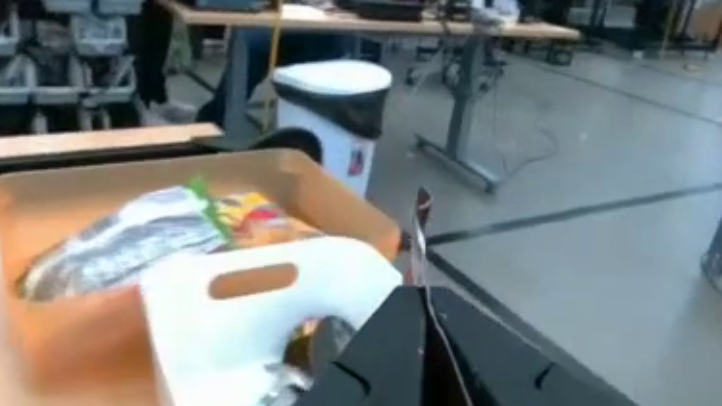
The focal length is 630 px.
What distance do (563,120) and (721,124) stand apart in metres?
1.215

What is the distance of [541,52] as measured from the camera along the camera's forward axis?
575.5 cm

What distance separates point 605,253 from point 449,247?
65.6 cm

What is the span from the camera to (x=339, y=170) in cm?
230.2

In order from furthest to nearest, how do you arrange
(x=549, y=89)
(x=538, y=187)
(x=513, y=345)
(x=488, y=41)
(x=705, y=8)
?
(x=705, y=8)
(x=549, y=89)
(x=538, y=187)
(x=488, y=41)
(x=513, y=345)

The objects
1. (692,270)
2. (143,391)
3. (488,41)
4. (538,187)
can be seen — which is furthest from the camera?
(538,187)

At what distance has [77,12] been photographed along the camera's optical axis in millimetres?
1897

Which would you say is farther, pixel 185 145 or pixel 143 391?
pixel 185 145

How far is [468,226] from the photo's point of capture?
2617mm

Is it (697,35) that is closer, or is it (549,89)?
(549,89)

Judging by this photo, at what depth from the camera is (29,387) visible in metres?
0.359

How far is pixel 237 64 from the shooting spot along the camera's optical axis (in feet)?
8.189

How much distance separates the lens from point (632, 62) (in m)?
5.529

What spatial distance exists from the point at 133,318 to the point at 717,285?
2.515m

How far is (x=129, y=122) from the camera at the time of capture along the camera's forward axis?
2135 millimetres

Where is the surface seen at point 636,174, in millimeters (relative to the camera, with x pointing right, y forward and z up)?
(1507, 3400, 159)

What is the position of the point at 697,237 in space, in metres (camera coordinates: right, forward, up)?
(1.482, 2.728, -0.152)

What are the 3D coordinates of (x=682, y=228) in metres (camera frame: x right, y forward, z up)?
(1.461, 2.819, -0.113)

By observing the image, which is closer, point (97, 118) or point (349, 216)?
point (349, 216)

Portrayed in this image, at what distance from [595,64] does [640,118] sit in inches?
47.43

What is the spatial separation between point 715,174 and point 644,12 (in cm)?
251.0

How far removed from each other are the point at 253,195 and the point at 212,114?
96.17 inches

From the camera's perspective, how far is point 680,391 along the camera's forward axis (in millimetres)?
1762
